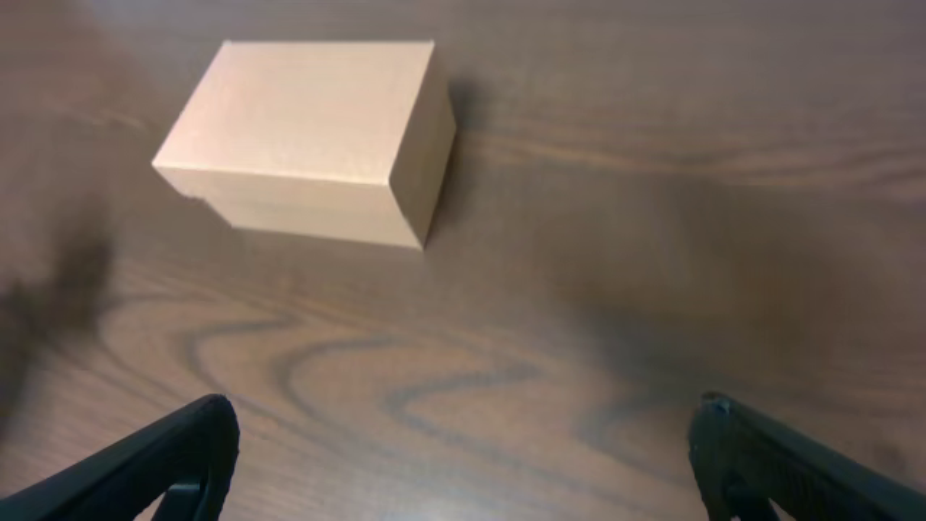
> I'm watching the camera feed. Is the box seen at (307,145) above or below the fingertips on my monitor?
above
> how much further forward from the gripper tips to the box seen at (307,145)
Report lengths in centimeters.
~26.0 centimeters
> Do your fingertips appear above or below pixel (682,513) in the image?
above
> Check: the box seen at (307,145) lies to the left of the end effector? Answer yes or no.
yes
